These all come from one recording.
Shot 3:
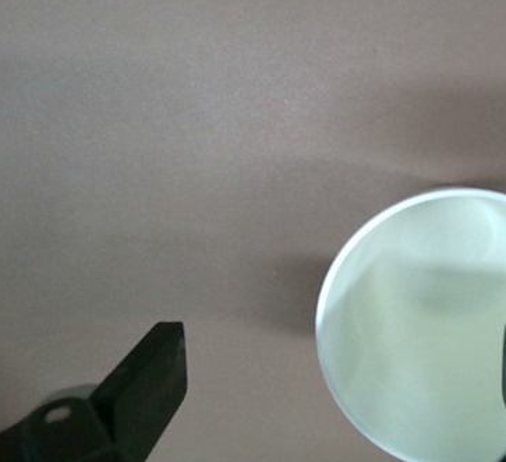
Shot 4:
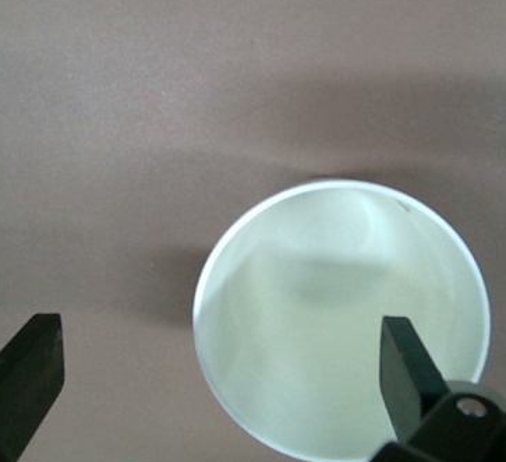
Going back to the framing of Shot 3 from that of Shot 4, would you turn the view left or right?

left

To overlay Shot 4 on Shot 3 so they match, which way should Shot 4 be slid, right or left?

right

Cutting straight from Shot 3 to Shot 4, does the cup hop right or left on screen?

left

